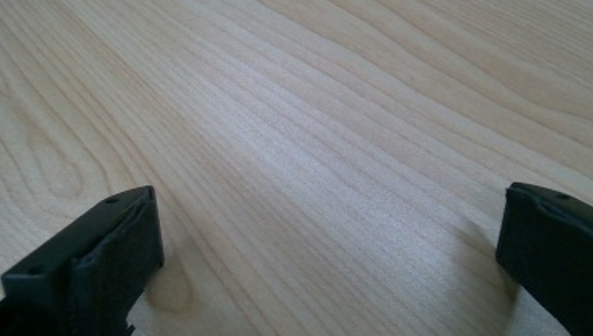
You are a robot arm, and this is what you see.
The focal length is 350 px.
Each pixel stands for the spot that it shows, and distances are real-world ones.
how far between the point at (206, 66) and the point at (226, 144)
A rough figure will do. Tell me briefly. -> About 4 centimetres.
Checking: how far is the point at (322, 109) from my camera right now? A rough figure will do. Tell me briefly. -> Approximately 12 centimetres.
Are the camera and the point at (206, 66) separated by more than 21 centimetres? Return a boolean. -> false
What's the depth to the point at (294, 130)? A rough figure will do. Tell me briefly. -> Depth: 11 centimetres.
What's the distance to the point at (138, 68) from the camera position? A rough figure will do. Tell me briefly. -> The camera is 13 centimetres from the point at (138, 68).
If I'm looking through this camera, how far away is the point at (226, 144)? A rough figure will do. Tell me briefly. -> The point at (226, 144) sits about 11 centimetres away.
